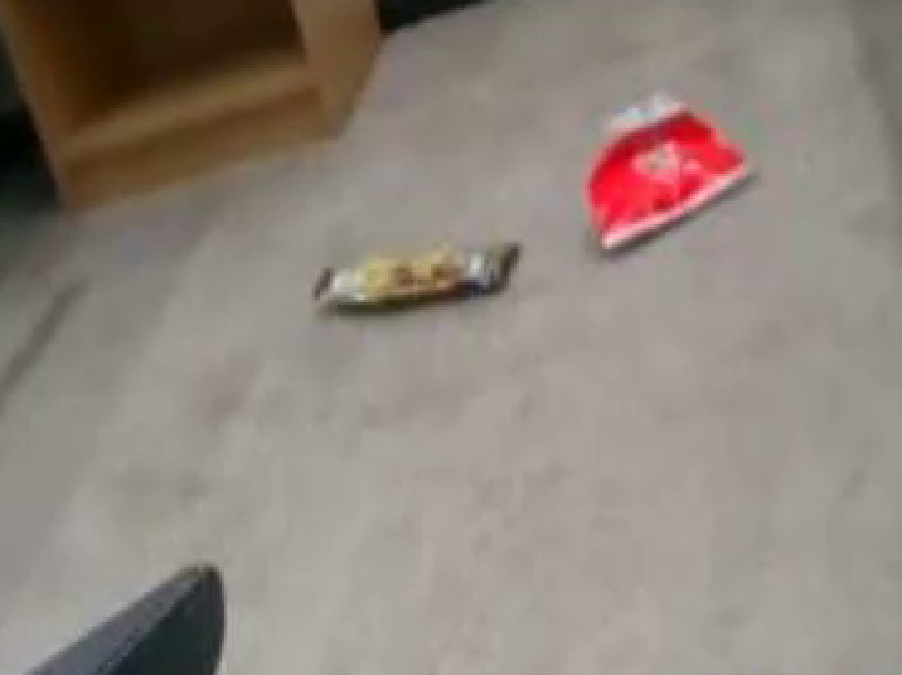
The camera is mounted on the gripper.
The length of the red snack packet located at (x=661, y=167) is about 0.15 m.
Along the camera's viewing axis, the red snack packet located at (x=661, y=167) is 1.20 m out.
